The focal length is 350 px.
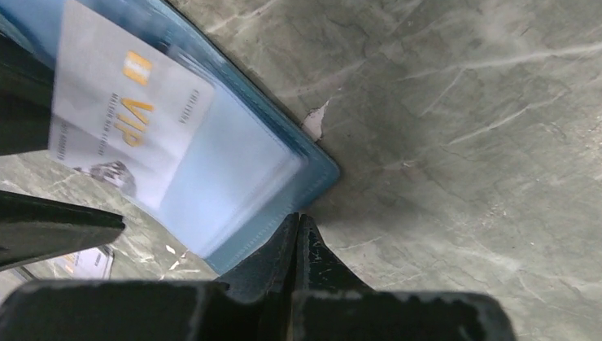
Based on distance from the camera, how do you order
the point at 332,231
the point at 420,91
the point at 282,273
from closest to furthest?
the point at 282,273, the point at 420,91, the point at 332,231

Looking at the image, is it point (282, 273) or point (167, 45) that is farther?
point (167, 45)

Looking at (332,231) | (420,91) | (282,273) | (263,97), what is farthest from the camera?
(332,231)

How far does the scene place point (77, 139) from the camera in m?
0.16

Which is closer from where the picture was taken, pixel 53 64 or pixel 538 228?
pixel 538 228

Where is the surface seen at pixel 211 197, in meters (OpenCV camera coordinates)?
(-0.040, 0.012, 0.160)

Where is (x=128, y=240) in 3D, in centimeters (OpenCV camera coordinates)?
(-11.8, 4.8, 24.2)

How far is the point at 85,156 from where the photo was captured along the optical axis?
16.6 cm

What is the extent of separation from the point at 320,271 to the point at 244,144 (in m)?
0.07

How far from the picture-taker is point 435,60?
9.9 centimetres

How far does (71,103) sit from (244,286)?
0.403 feet

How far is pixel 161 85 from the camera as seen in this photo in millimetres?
136

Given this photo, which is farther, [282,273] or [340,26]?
[340,26]

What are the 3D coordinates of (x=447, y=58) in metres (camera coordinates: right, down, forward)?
(0.041, -0.031, 0.097)

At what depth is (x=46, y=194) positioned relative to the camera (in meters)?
0.26

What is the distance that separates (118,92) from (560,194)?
159 millimetres

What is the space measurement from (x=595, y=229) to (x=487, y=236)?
0.03 m

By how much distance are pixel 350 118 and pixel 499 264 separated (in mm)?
75

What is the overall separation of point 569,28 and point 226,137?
112 millimetres

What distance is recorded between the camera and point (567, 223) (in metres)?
0.10

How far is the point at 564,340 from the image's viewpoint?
125 mm

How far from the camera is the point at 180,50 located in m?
0.13

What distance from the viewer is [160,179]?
16.7 centimetres
